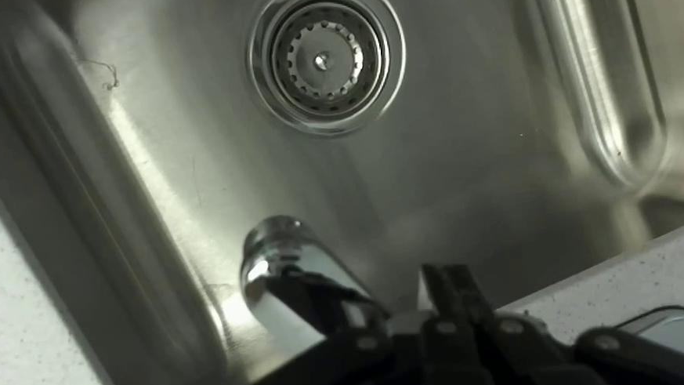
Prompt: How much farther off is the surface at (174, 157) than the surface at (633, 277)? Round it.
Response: Roughly 10 cm

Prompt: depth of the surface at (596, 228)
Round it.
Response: Roughly 44 cm

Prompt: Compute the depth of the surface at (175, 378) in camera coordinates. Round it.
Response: Roughly 38 cm

